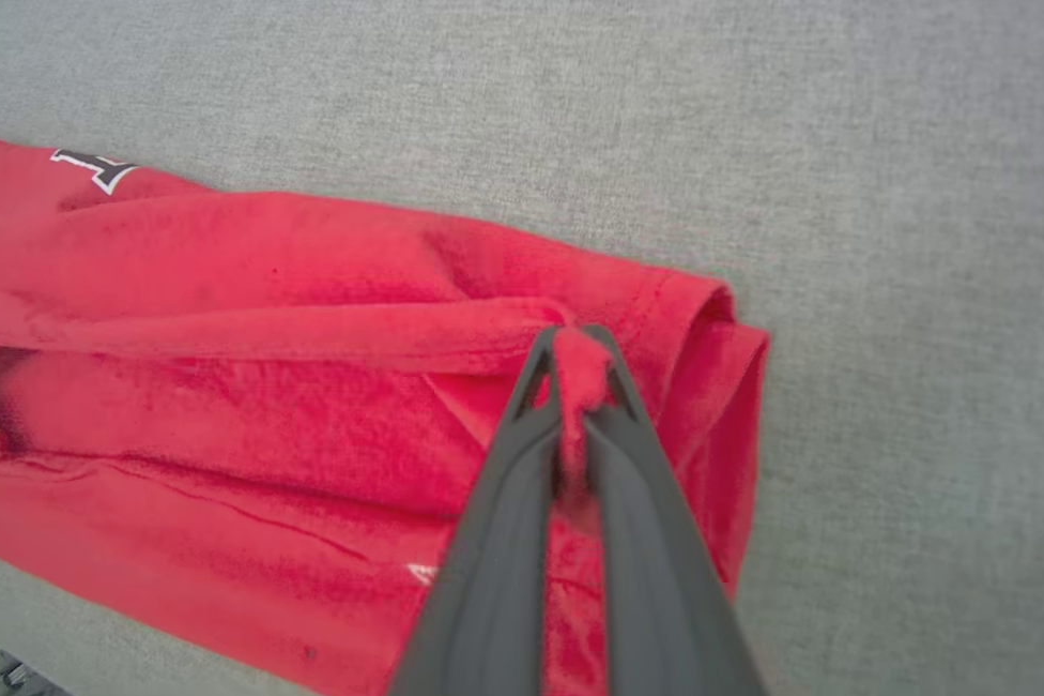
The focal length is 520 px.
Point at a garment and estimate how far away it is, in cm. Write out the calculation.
Position in the image: (212, 363)
Edge pixels: (246, 661), (342, 200)
Size in the image = sqrt((342 - 246)**2 + (661 - 200)**2) = 471 px
Physical size ~ 15.4 cm
Depth = focal length * physical size / size in the image = 520 * 15.4 / 471 = 17.0 cm
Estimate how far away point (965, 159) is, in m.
0.142
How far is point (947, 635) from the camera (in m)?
0.125
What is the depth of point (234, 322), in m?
0.167
